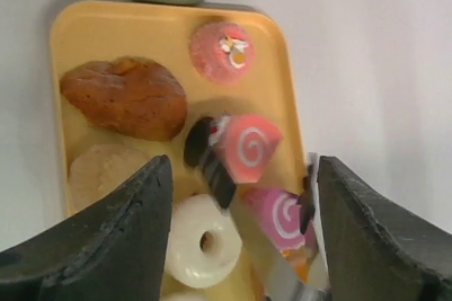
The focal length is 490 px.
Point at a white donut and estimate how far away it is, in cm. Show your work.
Pixel: (203, 253)
Edges: (197, 287), (212, 197)
Apparent span = sqrt((212 - 197)^2 + (287 - 197)^2) = 91 px
Real span: about 6.7 cm
Distance from the camera = focal length * real span / apparent span = 490 * 6.7 / 91 = 36.1 cm
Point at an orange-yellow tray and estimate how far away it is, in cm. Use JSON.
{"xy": [103, 31], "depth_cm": 37.9}
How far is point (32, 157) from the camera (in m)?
0.335
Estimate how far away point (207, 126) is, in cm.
39.6
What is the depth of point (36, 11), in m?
0.354
